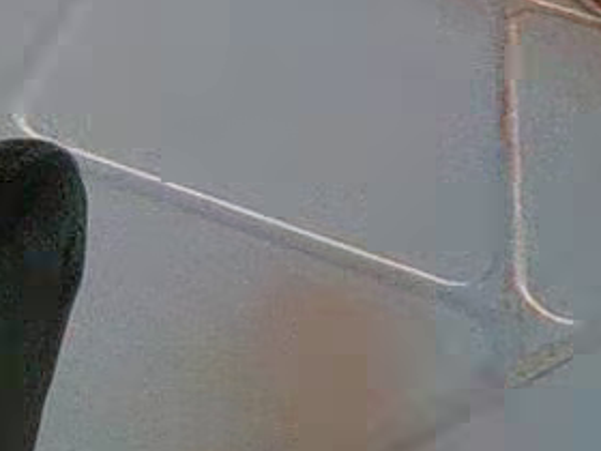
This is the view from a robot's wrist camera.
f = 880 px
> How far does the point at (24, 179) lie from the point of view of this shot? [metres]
About 0.090 metres.
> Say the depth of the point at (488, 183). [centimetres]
That's 18.7 centimetres.
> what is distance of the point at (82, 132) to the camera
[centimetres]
Estimated at 18.4 centimetres.
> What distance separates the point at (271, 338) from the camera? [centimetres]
About 15.6 centimetres from the camera.
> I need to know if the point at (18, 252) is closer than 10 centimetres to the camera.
yes
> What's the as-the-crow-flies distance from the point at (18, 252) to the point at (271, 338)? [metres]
Around 0.079 metres.
